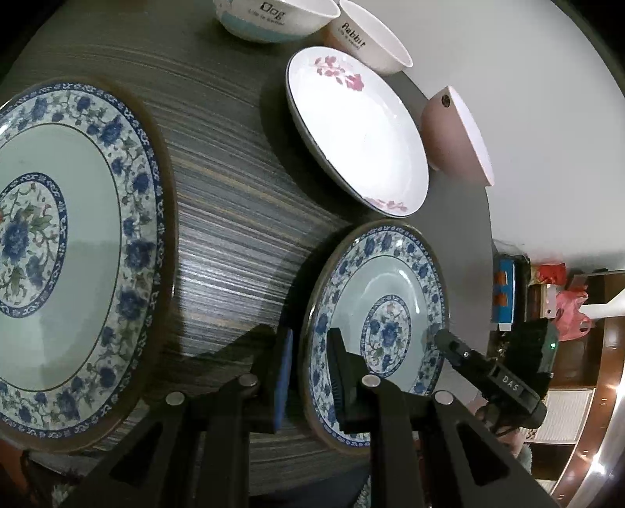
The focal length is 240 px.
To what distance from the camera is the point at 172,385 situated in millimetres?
110

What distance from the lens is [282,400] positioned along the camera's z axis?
0.075 m

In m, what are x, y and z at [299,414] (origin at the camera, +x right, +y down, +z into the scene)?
(-0.009, 0.106, 0.158)

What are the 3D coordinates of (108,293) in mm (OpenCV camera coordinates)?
(-104, 11, 91)

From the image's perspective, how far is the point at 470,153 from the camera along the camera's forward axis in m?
0.228

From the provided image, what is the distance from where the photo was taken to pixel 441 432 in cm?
5.2

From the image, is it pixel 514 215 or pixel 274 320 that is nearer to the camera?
pixel 274 320

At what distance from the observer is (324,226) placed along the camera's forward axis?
0.179 metres

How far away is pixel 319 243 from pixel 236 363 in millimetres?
101

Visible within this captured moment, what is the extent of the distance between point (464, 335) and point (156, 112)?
1.697 ft

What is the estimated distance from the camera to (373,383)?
77 millimetres

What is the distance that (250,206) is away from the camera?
0.482ft

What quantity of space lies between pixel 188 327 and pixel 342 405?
0.093 metres

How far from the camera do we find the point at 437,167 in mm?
302

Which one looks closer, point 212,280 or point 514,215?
point 212,280

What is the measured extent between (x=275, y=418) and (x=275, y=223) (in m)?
0.120

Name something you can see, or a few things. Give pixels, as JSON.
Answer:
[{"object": "large plate", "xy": [70, 250]}, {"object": "small blue plate", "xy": [385, 312]}]

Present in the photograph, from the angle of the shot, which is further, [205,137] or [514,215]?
[514,215]
